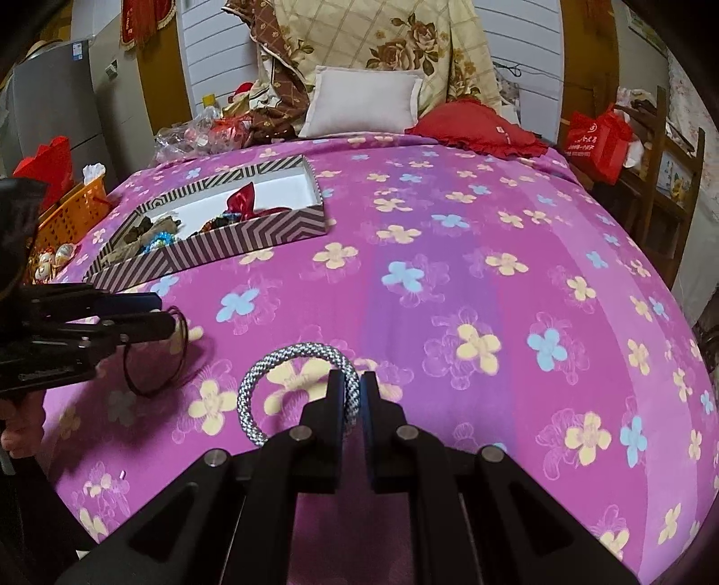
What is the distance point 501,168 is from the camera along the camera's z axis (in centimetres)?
45.3

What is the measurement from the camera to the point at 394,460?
0.220 feet

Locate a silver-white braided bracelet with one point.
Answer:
[252,387]

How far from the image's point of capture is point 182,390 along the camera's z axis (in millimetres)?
166

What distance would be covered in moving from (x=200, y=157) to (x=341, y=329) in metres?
0.940

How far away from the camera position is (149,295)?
6.64 inches

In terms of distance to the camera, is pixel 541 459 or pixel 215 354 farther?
pixel 215 354

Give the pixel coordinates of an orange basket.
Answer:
[72, 212]

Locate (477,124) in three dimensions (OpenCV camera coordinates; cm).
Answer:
(34.0, -47.7, 54.2)

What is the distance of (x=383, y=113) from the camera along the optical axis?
74.9cm

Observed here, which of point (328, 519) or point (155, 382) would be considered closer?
point (328, 519)

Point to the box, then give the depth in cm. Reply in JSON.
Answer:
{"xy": [252, 234], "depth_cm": 26.2}

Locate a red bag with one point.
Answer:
[593, 140]

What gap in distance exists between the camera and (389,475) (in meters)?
0.062

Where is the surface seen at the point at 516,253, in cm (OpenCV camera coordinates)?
(18.0, -5.8, 24.8)

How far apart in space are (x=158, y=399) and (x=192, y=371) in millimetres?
36

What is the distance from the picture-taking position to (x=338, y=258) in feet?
0.836

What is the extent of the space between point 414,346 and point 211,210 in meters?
0.366

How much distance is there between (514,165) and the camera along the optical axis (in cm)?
47.8

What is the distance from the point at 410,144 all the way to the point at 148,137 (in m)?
1.557

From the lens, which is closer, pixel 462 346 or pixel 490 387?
pixel 490 387
